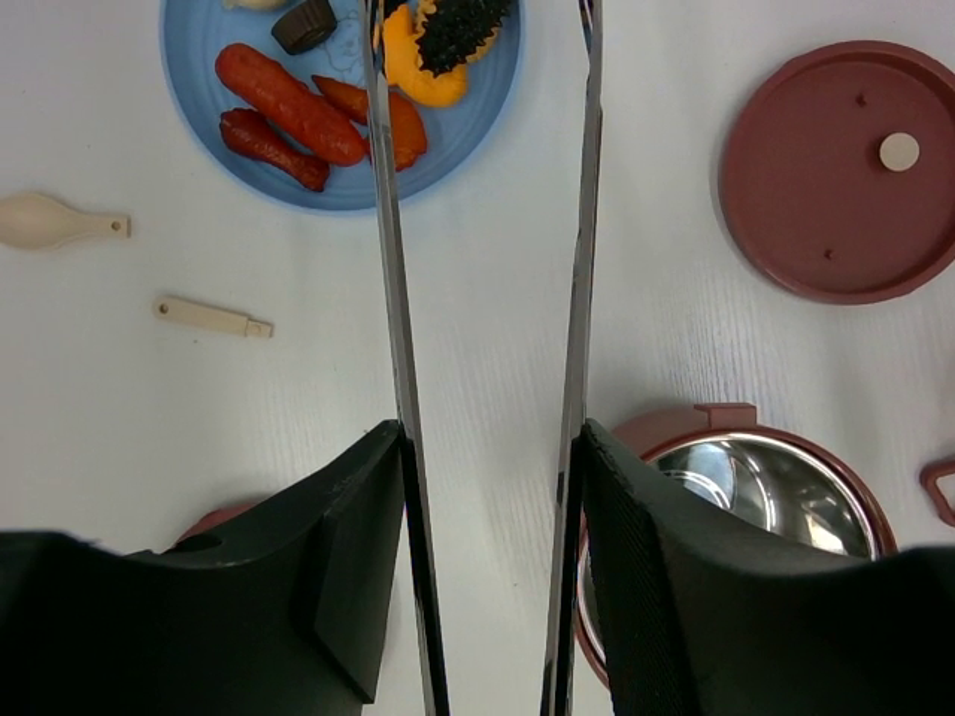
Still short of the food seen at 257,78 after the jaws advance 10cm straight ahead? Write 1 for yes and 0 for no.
1
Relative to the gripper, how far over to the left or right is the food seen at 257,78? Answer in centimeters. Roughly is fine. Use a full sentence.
The left/right displacement of the food seen at 257,78 relative to the tool tip is 13cm to the left.
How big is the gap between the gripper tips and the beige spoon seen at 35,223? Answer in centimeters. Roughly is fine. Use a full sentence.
The straight-line distance between the gripper tips and the beige spoon seen at 35,223 is 34cm.
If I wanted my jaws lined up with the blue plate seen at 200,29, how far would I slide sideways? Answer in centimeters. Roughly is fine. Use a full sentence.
Laterally, the blue plate seen at 200,29 lies away from the gripper tips by 17cm to the left.
